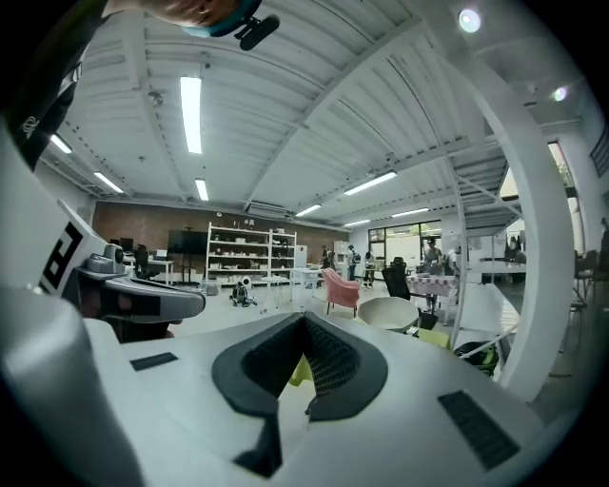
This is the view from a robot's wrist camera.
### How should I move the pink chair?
Lift it, don't drag it.

### Find the depth of pixel 213,155. In feet, please. Just the number.
7.3

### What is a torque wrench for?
It tightens bolts to a set torque.

### is the point at 399,313 nearer to camera compared to the pink chair at 341,288
Yes.

### Which is the more faraway one, pixel 395,191 or pixel 272,259?
pixel 272,259

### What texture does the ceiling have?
It has long parallel ridges, like corrugated metal.

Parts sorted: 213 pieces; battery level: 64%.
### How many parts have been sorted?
213 pieces have been sorted.

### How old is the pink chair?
Can't tell from a photo.

